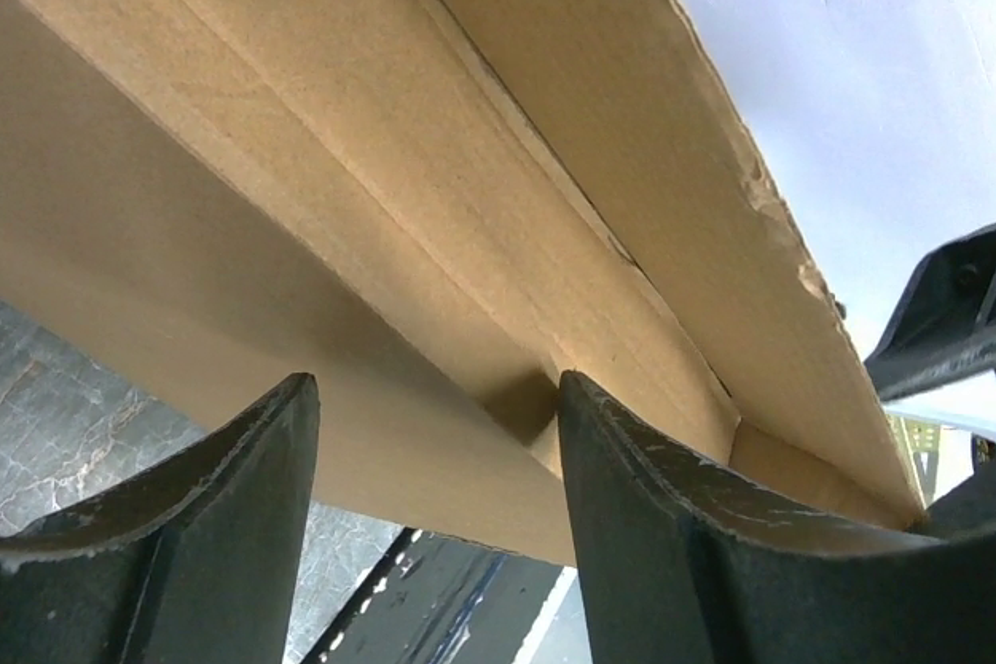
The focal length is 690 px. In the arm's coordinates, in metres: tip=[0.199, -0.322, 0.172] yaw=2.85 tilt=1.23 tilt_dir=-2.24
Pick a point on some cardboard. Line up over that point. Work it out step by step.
Cardboard: at (172, 115)
Spot straight below the gripper: (435, 387)
Offset right in the image ≈ -0.067 m
Offset up in the image ≈ 0.035 m
Image right, in the arm's axes = (cos(yaw), sin(yaw)) = (cos(2.85), sin(2.85)) = (-0.958, 0.287)
Image up, in the arm's axes = (-sin(yaw), cos(yaw)) = (-0.287, -0.958)
Move = offset right × image right + offset up × image up = -0.067 × (-0.958, 0.287) + 0.035 × (-0.287, -0.958) = (0.054, -0.053) m
New position = tip + move = (0.199, -0.322) + (0.054, -0.053) = (0.253, -0.375) m
Length of the move = √(0.054² + (-0.053)²) = 0.076 m
Lined up before the move (within 0.02 m)? 0.076 ≥ 0.02, so no
